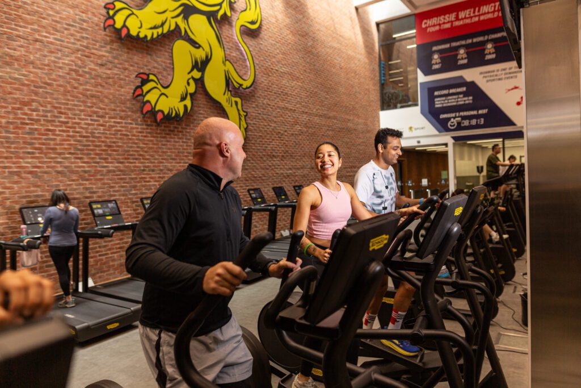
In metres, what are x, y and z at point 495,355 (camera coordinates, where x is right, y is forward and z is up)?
(1.21, 2.37, -0.96)

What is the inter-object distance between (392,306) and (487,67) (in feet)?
30.9

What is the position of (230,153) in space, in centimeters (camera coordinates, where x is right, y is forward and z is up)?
(-25, 166, 17)

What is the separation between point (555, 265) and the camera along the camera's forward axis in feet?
6.31

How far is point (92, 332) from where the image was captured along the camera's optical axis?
3.65m

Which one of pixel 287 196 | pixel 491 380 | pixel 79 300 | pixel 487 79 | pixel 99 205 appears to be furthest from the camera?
pixel 487 79

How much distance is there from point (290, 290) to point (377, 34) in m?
13.9

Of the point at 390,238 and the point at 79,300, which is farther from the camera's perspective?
the point at 79,300

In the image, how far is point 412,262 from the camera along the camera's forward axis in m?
1.86

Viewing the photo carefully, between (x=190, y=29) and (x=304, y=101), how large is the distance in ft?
12.2

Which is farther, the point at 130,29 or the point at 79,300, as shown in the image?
the point at 130,29

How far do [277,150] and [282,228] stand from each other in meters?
1.82

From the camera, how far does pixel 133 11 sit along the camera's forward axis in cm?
609

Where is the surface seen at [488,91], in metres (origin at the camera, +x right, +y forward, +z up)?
(5.27, 10.65, 2.74)

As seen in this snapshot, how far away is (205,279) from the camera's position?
1.13 metres

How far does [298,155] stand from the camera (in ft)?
32.0

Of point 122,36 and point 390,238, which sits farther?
point 122,36

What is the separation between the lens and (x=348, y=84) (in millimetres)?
11789

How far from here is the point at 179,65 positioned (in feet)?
22.3

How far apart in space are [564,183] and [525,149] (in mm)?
245

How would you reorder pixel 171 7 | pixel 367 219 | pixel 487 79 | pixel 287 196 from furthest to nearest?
pixel 487 79 > pixel 287 196 > pixel 171 7 > pixel 367 219

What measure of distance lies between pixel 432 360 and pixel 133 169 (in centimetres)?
507

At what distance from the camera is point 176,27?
6.77 metres
